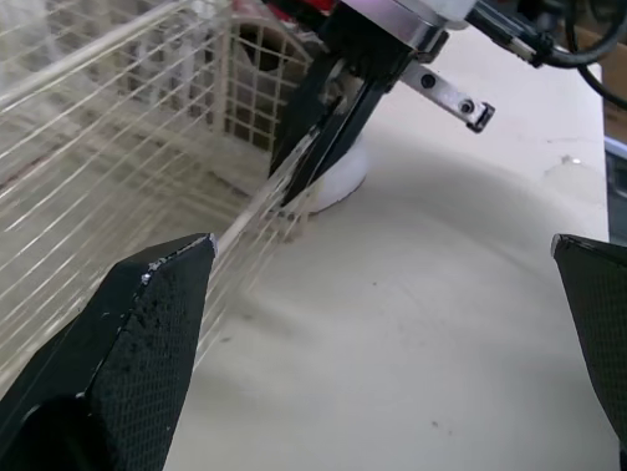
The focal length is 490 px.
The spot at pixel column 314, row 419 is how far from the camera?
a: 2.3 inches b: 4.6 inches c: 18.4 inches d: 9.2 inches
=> d
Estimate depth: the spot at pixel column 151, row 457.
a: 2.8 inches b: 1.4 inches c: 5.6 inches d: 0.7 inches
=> a
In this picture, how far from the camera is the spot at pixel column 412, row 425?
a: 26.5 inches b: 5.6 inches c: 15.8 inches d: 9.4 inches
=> d
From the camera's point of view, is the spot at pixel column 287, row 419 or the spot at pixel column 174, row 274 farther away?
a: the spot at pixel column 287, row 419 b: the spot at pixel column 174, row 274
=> a
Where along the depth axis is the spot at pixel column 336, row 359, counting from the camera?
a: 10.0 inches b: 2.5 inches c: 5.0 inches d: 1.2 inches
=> a
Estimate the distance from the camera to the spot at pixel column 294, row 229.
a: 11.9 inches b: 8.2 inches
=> a
